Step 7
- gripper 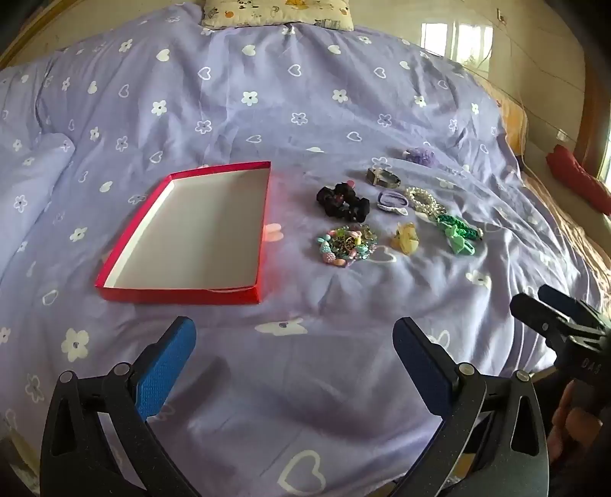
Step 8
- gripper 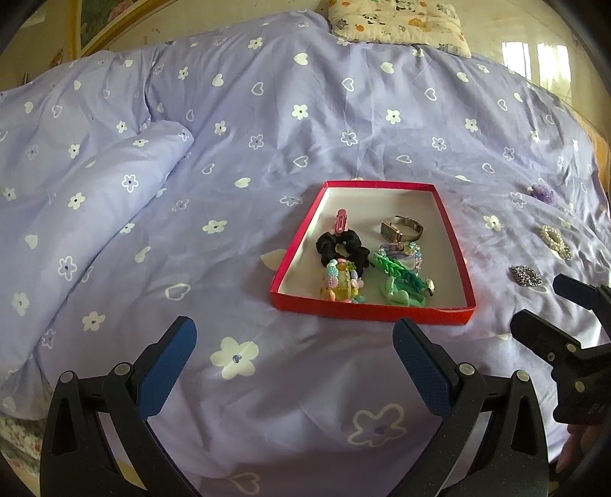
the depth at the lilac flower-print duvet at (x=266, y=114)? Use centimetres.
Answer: 53.4
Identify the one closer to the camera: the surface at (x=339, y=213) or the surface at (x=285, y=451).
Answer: surface at (x=285, y=451)
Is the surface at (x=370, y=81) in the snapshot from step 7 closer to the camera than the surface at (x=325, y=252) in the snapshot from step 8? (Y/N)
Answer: N
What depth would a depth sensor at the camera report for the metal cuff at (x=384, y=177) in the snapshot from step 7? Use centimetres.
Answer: 41.0
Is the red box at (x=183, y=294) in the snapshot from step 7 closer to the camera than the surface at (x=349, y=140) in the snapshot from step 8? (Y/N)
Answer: Y
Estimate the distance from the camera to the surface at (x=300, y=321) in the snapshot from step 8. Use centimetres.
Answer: 23.3
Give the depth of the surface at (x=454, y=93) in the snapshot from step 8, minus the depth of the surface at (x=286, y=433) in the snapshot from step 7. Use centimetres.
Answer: 30.7
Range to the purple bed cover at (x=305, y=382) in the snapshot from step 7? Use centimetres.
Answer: 13.7
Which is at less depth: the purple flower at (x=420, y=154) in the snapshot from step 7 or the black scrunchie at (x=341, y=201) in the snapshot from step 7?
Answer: black scrunchie
